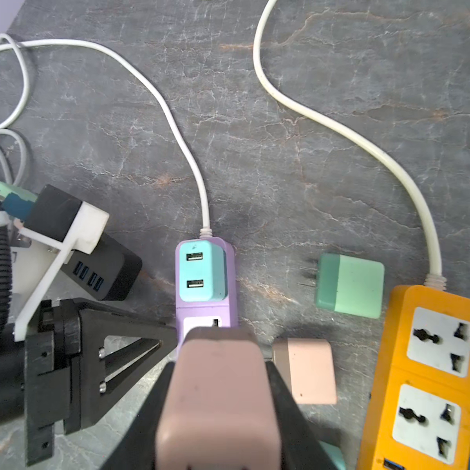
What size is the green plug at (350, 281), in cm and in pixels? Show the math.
Real size ≈ 4.1 cm
Edge pixels: (345, 313), (354, 258)
Size in the image = √((354 − 345)² + (313 − 258)²) = 56 px
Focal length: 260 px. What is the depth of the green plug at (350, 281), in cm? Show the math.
Distance = focal length × real size ÷ size in the image = 260 × 4.1 ÷ 56 = 19.0 cm
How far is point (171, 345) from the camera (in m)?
0.22
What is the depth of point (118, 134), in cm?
33.6
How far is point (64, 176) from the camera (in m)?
0.35
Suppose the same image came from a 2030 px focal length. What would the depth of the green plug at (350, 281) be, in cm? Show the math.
Distance = focal length × real size ÷ size in the image = 2030 × 4.1 ÷ 56 = 148.6 cm
